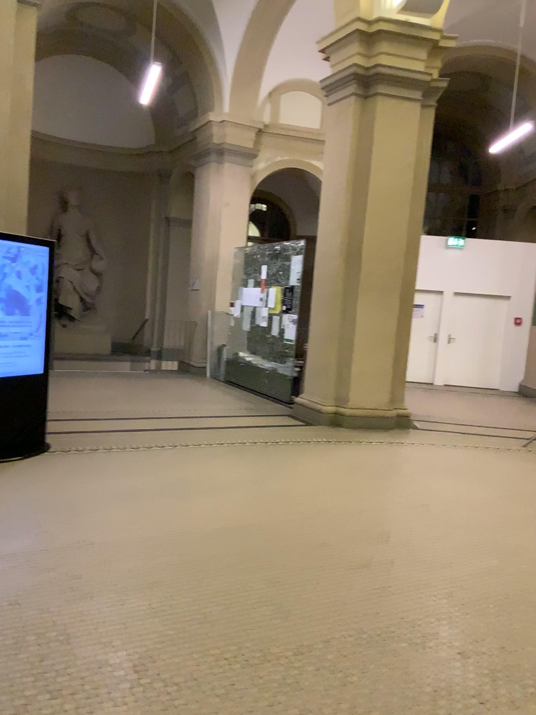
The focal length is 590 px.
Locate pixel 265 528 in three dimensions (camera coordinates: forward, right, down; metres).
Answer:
(3.69, -0.01, 1.11)

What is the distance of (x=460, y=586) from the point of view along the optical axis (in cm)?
311

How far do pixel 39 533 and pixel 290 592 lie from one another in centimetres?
149

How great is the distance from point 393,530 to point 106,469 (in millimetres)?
2223

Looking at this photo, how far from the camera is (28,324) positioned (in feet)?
16.3

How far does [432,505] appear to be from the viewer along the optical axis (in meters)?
4.35

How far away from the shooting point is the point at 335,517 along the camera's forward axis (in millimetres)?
3979

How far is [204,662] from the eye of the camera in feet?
7.59

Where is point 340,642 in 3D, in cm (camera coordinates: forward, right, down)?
(251, 31, 124)

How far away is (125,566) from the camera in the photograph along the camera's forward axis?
3.03 metres

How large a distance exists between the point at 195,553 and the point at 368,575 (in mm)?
943

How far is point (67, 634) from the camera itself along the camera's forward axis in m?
2.42

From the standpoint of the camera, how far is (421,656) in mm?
2451

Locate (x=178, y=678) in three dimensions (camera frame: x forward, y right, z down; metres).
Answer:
(2.21, -0.33, 1.23)

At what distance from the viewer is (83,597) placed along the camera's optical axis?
2703 millimetres
